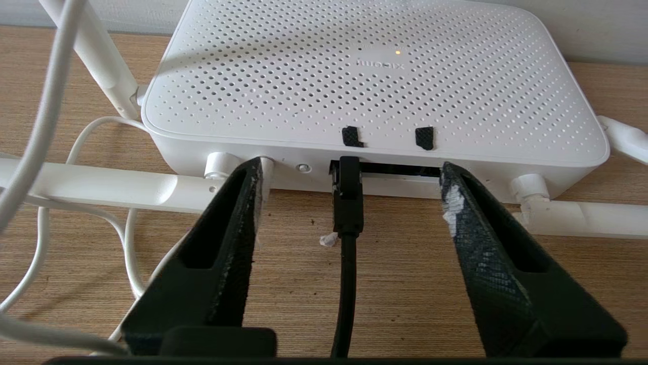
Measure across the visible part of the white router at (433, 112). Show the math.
True span: about 23.6 cm
Endpoints: (104, 92), (624, 124)
Span in pixels = sqrt((624 - 104)^2 + (124 - 92)^2) = 521 px
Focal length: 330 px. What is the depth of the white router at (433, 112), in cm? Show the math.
Depth = focal length * true span / span in pixels = 330 * 23.6 / 521 = 14.9 cm
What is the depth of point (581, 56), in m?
0.219
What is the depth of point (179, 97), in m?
0.136
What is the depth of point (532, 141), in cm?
13.8
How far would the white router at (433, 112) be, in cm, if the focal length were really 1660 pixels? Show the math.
Depth = focal length * true span / span in pixels = 1660 * 23.6 / 521 = 75.2 cm
